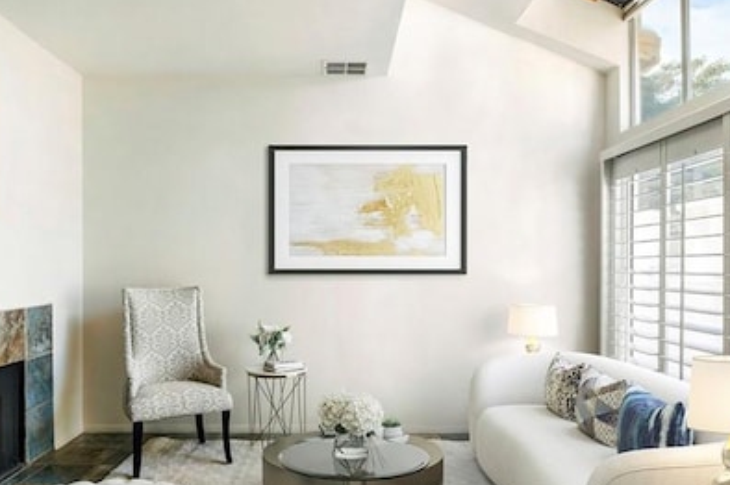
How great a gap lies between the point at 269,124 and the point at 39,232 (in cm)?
190

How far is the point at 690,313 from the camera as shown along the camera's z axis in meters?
4.05

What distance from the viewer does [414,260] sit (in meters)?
5.30

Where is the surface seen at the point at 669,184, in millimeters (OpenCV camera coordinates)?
(1922, -364, 4316)

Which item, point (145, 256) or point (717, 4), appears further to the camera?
point (145, 256)

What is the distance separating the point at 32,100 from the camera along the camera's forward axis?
4498mm

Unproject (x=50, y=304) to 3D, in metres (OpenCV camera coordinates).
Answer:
(-2.25, 0.45, 4.67)

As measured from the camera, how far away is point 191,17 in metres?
4.11

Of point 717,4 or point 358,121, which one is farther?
point 358,121

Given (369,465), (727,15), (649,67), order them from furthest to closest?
(649,67) → (727,15) → (369,465)

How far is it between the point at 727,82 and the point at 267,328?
3346 mm

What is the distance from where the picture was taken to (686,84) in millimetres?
4306

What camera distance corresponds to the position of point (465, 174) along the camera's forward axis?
17.6 feet

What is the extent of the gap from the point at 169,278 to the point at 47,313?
97 centimetres

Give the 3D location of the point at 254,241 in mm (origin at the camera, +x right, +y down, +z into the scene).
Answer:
(-882, -4, 5282)

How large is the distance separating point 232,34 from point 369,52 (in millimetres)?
972

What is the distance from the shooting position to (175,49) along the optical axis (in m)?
4.65

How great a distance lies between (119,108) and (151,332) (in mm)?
1865

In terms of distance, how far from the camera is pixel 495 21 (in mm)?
5256

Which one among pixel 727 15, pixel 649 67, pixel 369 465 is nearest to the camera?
pixel 369 465

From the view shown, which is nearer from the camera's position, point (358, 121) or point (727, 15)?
point (727, 15)

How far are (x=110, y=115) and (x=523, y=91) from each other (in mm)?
3307

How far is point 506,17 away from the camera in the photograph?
5109 millimetres
